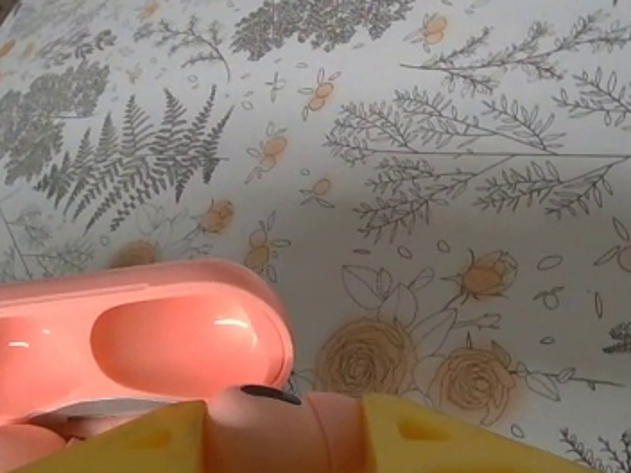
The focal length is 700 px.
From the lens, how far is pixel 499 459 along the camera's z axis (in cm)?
7.6

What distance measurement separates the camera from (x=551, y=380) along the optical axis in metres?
0.22

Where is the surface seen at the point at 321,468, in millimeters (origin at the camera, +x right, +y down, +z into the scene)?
(1, 27, 87)

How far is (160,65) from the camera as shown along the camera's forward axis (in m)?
0.44

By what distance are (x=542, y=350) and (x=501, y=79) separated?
0.386 feet

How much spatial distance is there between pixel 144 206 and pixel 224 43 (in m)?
0.11

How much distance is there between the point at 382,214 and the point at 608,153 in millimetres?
87

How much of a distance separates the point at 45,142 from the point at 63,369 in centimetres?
40.3

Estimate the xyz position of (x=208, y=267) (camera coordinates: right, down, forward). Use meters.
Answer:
(-0.015, 0.004, 0.097)

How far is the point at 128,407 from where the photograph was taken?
0.10 m

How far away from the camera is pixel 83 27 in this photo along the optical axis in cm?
53.2

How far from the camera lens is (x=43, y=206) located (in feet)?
1.41

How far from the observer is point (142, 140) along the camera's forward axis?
0.41m

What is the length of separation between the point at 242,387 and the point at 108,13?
494 mm

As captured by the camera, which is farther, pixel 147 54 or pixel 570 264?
pixel 147 54

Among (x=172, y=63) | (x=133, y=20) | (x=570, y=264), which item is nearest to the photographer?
(x=570, y=264)

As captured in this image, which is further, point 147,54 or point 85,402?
point 147,54

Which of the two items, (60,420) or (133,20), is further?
(133,20)

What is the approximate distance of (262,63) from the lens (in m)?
0.38

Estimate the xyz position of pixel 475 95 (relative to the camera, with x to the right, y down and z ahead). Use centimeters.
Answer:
(6.7, -5.9, 29.3)

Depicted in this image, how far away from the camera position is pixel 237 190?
1.121ft

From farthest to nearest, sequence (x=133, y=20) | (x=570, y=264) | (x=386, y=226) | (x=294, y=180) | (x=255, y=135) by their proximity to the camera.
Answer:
1. (x=133, y=20)
2. (x=255, y=135)
3. (x=294, y=180)
4. (x=386, y=226)
5. (x=570, y=264)

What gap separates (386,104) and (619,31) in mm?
100
